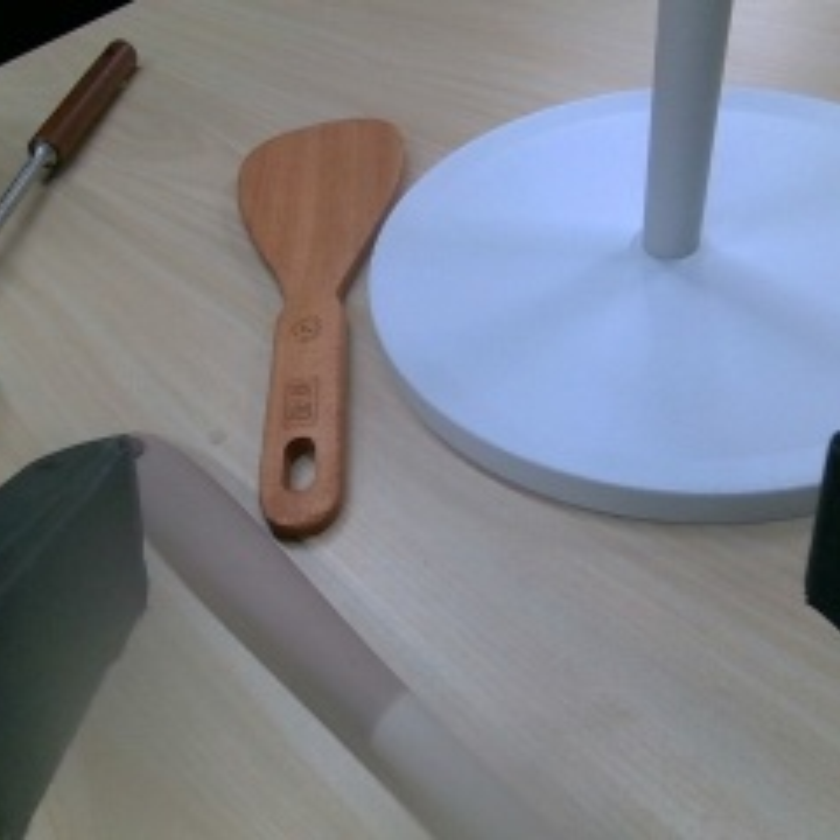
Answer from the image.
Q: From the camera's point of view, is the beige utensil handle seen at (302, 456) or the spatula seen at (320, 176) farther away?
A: Looks like the spatula.
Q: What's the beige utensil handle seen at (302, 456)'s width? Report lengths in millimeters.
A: Something like 24 mm.
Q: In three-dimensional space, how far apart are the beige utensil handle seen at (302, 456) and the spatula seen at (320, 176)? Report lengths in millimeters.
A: Roughly 149 mm.
